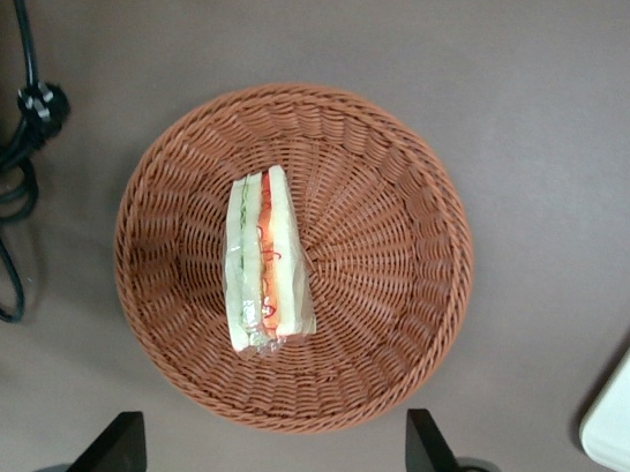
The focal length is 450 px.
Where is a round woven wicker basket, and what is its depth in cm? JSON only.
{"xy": [398, 275], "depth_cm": 40.3}
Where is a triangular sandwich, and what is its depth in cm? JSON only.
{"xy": [263, 262], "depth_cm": 32.2}
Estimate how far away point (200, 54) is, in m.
0.379
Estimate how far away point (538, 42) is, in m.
0.364
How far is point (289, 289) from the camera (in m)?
0.312
